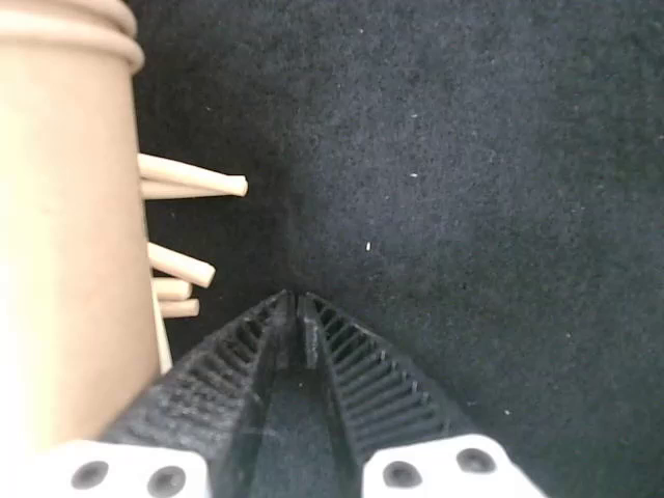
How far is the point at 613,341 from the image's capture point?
0.148 m

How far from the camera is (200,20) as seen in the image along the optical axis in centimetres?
14.0

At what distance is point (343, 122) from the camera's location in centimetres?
14.3

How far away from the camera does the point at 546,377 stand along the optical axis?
15.1 centimetres

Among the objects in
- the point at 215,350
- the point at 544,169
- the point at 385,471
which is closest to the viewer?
the point at 385,471

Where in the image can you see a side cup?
(62, 208)

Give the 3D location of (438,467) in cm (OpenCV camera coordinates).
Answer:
(1.8, 3.6, 7.6)

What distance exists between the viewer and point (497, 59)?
138 mm

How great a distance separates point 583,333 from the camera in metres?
0.148

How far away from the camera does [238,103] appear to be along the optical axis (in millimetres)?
143

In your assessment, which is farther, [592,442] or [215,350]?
[592,442]

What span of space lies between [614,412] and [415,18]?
13.7cm

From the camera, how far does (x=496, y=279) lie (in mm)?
147

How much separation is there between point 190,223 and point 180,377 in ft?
0.206

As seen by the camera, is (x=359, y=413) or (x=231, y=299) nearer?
(x=359, y=413)

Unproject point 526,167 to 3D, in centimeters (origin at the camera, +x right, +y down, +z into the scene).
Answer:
(6.0, -2.2, 14.2)

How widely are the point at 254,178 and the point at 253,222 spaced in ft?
0.044

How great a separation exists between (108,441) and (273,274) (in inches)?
2.92
